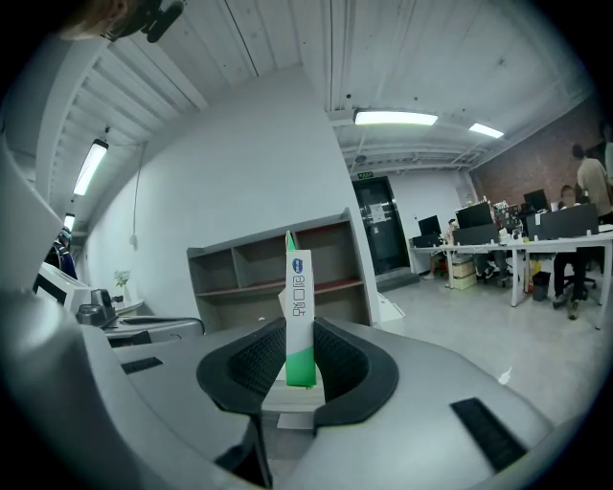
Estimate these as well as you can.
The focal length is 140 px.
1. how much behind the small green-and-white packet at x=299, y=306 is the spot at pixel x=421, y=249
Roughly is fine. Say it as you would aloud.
two hundred thirty-six centimetres
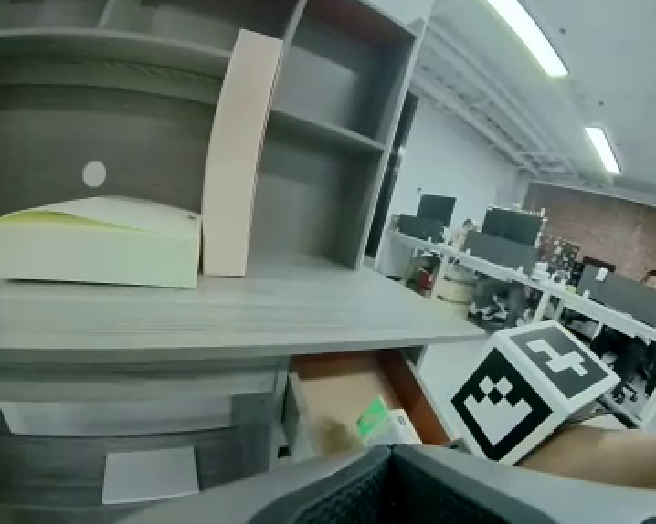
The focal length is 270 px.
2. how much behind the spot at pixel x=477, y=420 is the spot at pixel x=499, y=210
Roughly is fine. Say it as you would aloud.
two hundred sixteen centimetres
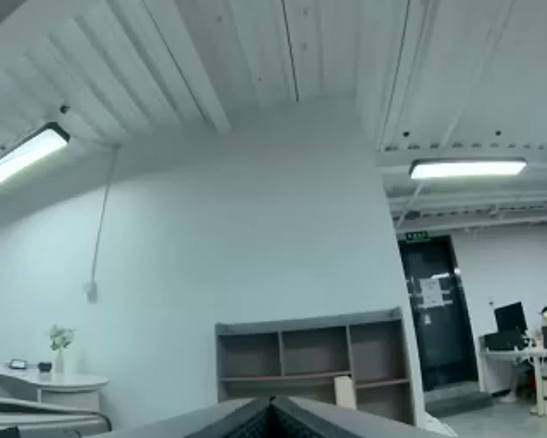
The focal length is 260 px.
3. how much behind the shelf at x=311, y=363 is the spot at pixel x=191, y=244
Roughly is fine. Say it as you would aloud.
thirty-nine centimetres
